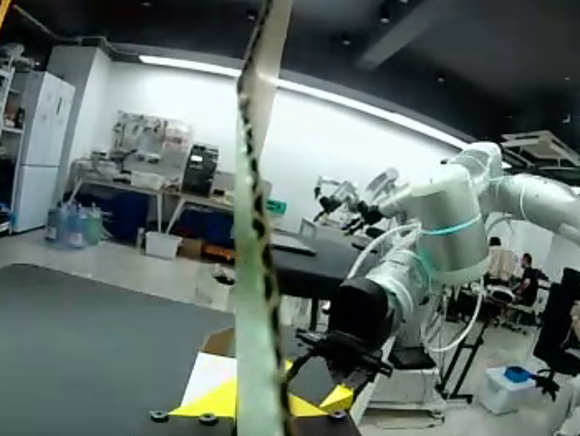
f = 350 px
Which one is less deep in the scene, the surface at <158, 251> or the surface at <529, 259>? The surface at <158, 251>
For this image, determine the depth of the surface at <544, 242>. Measure in m. 4.97 meters
How far into the scene is the surface at <360, 88>, counting from the camera in m? 4.66 meters
From where this photo was taken, how far away is the surface at <309, 199> in m? 4.72 meters
Work out how far the surface at <67, 118> is from the camera's viewpoint. Measure in m. 3.78 meters
